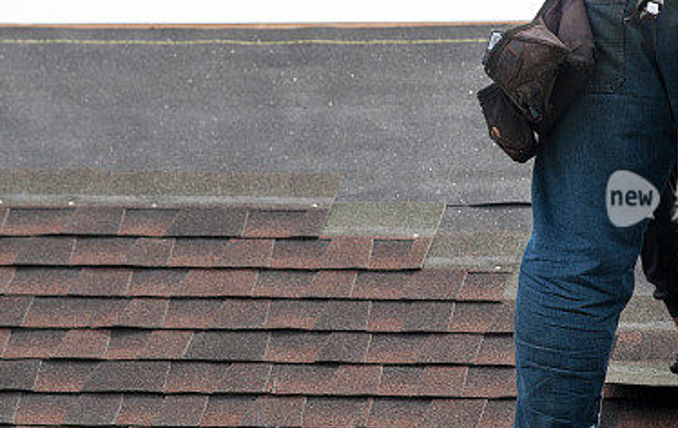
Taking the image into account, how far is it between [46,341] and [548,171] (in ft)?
6.51

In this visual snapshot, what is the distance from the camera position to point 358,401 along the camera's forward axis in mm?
8793

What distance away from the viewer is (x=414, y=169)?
34.0 feet

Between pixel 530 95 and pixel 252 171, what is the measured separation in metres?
2.89

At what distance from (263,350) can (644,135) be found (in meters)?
1.66

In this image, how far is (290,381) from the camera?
8.94 metres

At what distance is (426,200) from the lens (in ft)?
33.1

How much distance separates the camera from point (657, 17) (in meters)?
7.67

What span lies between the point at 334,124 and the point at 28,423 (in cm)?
214

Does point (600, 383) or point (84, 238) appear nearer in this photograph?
point (600, 383)

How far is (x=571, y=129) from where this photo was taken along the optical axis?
25.9 ft

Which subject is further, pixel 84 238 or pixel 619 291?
pixel 84 238

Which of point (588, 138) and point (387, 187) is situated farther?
point (387, 187)

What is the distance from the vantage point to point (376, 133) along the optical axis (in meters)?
10.7

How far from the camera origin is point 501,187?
33.2ft

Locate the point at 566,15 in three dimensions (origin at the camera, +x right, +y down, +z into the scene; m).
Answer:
(0.52, -0.45, 7.78)

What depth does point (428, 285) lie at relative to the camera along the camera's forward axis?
30.9 feet

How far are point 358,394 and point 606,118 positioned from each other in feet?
4.35

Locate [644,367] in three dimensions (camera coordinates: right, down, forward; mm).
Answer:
(785, 394, 8782)

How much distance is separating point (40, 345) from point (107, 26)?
259 cm

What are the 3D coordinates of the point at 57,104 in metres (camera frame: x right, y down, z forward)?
(-0.93, -0.36, 11.25)
